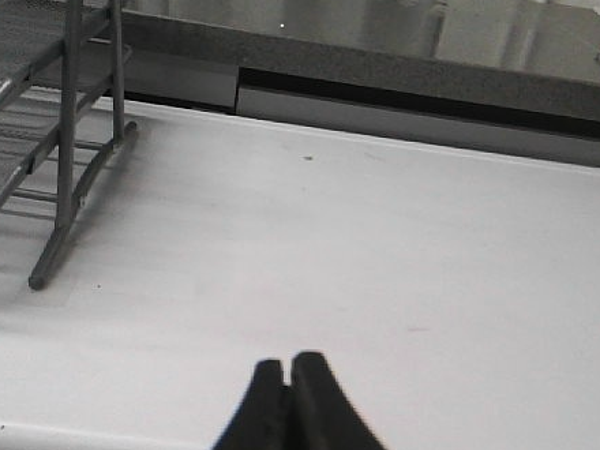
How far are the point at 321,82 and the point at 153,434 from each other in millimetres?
495

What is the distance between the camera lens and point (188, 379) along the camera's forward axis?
37.2cm

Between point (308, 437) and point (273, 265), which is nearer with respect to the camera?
point (308, 437)

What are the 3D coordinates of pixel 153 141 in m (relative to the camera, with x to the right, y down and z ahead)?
(-0.146, -0.083, 0.663)

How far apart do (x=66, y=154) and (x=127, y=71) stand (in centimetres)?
28.9

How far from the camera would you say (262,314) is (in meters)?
0.435

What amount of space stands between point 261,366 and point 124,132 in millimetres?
561

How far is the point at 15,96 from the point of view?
37.6cm

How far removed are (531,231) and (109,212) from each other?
36.3 centimetres

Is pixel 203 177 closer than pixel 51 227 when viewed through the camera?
No

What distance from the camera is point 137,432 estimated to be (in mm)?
334

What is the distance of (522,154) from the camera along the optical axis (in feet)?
2.484

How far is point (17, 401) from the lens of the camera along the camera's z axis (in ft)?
1.119

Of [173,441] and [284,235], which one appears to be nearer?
[173,441]

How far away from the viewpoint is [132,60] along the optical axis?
28.09 inches

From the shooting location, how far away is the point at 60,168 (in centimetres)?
46.0

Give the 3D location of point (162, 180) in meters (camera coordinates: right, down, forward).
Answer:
(-0.121, -0.039, 0.588)
